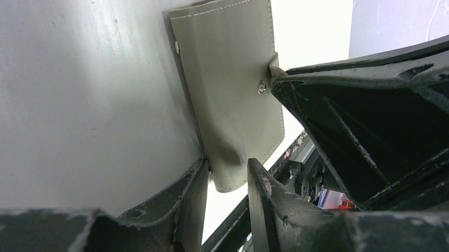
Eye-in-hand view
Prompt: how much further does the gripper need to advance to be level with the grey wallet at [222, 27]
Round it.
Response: About 4 centimeters

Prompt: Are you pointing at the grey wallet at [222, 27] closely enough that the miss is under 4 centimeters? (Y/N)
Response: N

